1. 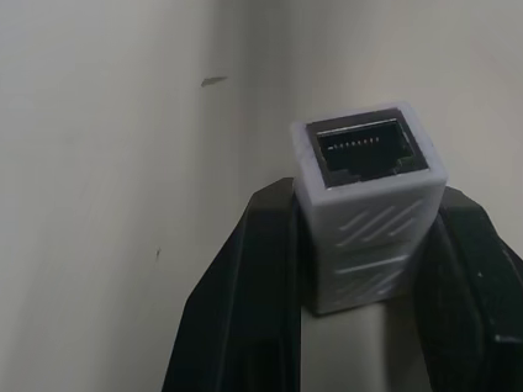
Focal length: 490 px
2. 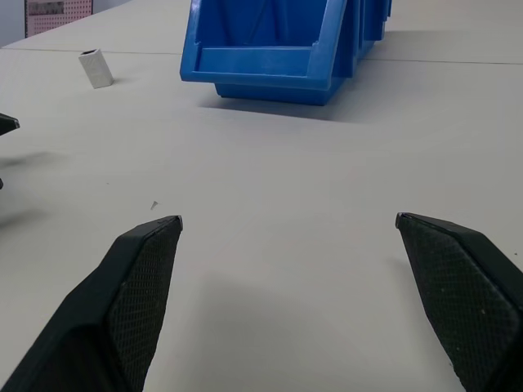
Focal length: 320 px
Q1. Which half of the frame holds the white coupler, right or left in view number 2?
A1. Left.

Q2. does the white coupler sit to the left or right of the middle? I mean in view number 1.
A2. Right.

